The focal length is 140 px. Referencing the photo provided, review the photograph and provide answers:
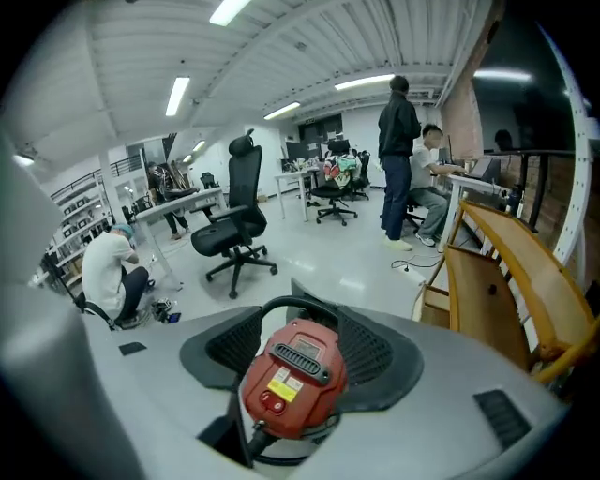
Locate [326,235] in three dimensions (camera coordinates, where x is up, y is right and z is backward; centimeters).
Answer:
(2.5, 36.6, -171.4)

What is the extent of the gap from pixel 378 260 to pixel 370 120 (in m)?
4.537

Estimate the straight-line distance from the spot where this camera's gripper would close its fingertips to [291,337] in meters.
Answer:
0.271

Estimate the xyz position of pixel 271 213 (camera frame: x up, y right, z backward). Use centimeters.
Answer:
(50.9, -52.7, -288.7)

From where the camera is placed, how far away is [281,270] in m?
1.231

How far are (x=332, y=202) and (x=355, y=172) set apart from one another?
21.62 inches

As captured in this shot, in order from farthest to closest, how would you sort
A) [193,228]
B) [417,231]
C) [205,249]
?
[193,228], [417,231], [205,249]

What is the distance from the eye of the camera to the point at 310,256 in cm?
136.8

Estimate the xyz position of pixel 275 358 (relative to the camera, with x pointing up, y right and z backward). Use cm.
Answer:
(-27.0, -4.8, -25.9)

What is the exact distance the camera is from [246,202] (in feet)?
3.445

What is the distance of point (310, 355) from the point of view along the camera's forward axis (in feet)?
0.847

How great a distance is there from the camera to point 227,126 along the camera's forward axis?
11.664 ft

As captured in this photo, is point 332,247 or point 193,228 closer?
point 332,247

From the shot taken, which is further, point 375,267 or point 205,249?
point 375,267

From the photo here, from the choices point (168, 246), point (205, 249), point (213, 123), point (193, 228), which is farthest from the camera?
point (213, 123)

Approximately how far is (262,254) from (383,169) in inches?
60.57

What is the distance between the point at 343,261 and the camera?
1.235m

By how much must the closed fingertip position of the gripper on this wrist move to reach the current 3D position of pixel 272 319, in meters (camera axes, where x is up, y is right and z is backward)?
(-0.456, -0.146, -0.703)

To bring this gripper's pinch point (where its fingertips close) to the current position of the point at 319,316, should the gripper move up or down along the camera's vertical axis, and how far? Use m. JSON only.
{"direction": "down", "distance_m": 0.192}

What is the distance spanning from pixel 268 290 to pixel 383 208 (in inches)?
56.70

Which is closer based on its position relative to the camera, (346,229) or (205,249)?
(205,249)

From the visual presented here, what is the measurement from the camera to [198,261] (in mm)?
1519

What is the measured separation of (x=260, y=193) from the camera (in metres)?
4.338

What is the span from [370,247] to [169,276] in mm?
1958

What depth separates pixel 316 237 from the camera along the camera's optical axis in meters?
1.706

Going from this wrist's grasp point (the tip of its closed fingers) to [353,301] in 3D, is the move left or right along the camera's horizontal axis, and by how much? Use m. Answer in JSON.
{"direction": "right", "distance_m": 0.381}

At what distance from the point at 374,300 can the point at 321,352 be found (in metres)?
0.733
